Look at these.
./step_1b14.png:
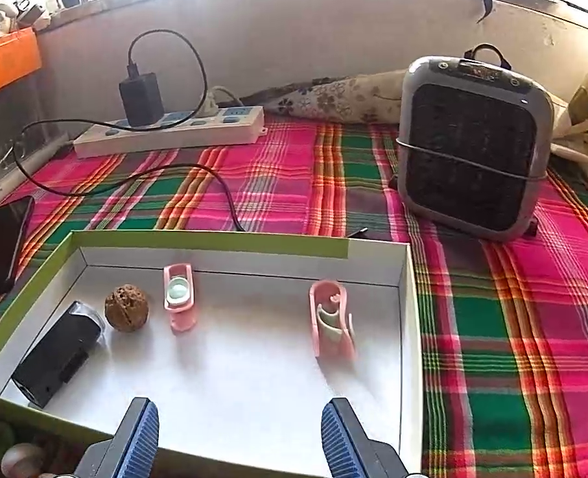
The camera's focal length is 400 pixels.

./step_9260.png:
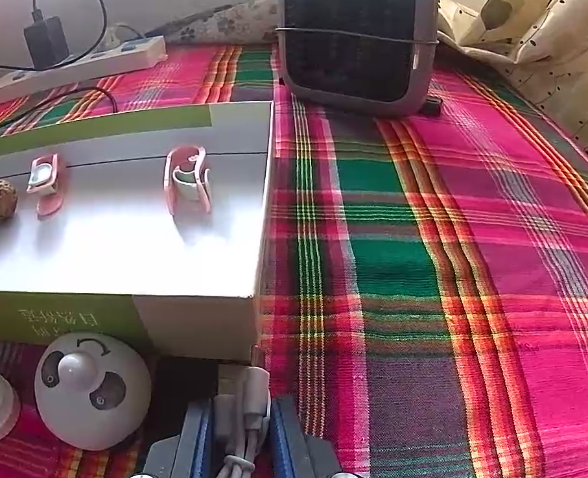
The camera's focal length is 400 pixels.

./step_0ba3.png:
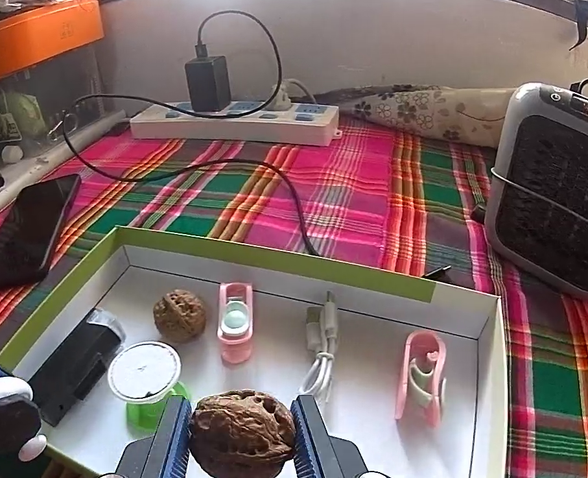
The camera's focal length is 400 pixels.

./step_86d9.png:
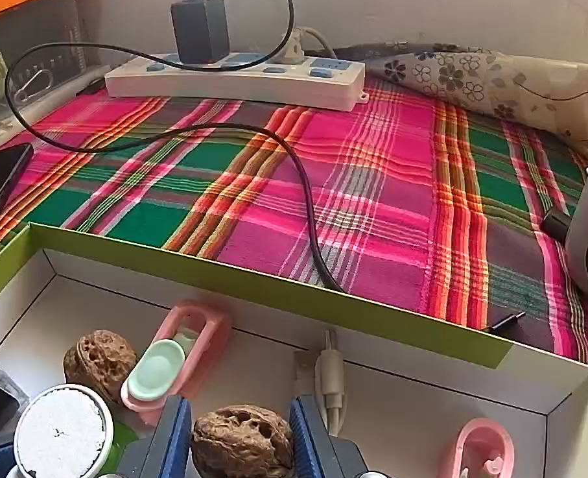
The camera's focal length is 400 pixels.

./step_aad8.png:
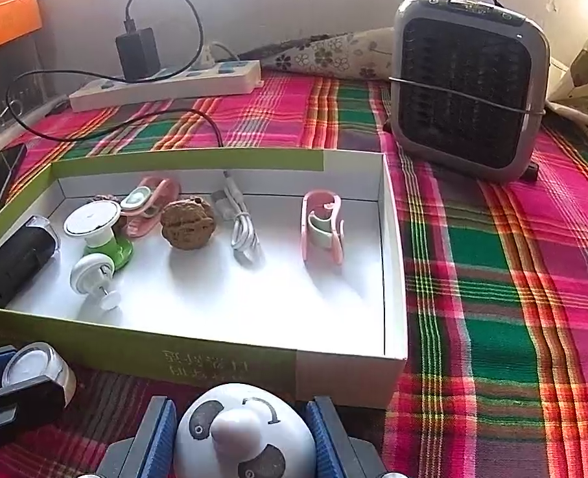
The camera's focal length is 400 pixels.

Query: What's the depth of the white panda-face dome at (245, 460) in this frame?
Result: 9.0cm
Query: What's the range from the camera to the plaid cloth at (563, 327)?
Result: 17.6cm
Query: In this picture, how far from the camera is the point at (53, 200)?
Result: 26.5cm
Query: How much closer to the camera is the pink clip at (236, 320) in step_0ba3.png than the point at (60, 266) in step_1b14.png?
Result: 5.9cm
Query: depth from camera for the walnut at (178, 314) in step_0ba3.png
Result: 19.9cm
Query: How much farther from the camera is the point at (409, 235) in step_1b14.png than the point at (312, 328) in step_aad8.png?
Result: 12.9cm
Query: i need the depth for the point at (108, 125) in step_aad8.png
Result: 41.2cm
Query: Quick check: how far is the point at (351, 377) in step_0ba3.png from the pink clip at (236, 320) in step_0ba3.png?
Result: 6.6cm
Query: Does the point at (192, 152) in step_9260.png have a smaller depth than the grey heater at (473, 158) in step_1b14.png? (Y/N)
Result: Y
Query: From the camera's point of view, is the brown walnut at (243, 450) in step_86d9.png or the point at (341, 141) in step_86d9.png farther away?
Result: The point at (341, 141) in step_86d9.png
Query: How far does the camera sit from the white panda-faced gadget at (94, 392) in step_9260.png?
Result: 10.4cm
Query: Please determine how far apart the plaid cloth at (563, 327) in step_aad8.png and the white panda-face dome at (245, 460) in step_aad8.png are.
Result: 18.2cm
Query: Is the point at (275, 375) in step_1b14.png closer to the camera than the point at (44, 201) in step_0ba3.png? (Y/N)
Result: Y
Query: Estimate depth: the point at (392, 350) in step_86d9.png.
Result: 13.0cm
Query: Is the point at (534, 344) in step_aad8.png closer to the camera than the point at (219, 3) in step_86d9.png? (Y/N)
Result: Y
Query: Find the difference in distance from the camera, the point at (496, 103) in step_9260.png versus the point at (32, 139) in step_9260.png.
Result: 13.6cm
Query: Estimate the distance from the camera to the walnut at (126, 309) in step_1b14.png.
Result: 21.9cm
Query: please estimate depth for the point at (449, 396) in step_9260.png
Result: 12.7cm
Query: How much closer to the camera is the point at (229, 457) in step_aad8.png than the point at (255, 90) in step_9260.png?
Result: 24.8cm
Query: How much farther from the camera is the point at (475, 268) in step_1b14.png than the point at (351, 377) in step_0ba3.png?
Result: 8.1cm
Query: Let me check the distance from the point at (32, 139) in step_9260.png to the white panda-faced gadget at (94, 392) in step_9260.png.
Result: 20.4cm
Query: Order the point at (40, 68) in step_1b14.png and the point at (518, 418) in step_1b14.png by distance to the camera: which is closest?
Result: The point at (518, 418) in step_1b14.png
